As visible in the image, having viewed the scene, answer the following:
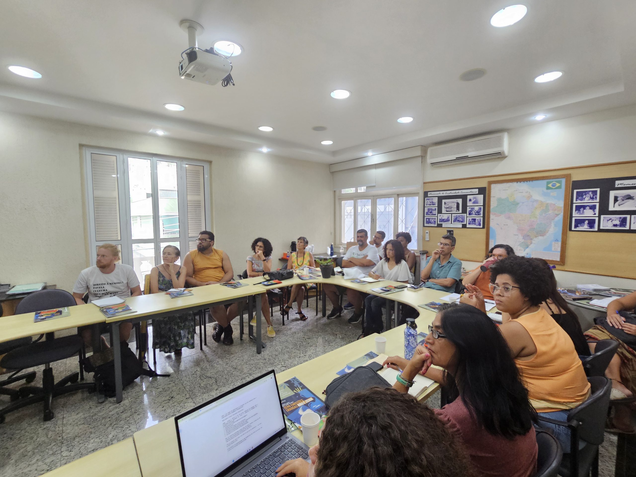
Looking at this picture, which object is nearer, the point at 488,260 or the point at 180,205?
the point at 488,260

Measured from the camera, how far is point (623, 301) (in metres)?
2.32

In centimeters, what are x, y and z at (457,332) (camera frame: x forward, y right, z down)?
(101, 52, 35)

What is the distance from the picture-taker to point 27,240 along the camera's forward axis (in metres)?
3.21

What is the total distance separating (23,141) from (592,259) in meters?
6.83

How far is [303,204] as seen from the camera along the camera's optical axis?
589cm

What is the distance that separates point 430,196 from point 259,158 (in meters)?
3.16

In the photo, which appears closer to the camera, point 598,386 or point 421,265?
point 598,386

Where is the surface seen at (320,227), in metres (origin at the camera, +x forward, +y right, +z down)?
(6.23, 0.05, -0.25)

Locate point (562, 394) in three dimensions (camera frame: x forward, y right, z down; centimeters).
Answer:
(125, 113, 72)

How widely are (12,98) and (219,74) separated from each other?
95.3 inches

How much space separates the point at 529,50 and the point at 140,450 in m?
3.34

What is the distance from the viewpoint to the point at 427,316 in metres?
2.29

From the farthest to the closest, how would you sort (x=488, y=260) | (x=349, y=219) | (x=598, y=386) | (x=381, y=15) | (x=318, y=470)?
1. (x=349, y=219)
2. (x=488, y=260)
3. (x=381, y=15)
4. (x=598, y=386)
5. (x=318, y=470)

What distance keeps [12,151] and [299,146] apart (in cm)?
376

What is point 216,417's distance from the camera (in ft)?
2.89

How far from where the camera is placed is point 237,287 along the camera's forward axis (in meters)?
3.20

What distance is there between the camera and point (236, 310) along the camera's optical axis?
3492mm

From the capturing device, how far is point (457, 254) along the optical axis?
14.3 ft

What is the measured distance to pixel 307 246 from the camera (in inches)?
209

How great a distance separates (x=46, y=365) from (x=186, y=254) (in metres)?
2.30

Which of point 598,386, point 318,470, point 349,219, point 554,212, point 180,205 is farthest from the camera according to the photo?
point 349,219

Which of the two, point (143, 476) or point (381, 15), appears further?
point (381, 15)
